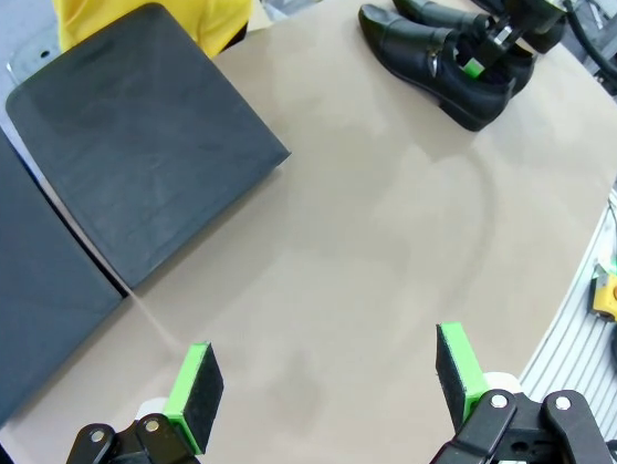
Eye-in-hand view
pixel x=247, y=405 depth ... 38.7 centimeters
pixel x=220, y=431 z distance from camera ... 37.3 centimeters
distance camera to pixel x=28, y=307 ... 30.9 centimeters
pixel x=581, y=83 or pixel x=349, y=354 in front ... Pixel x=349, y=354
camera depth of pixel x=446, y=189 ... 51.7 centimeters
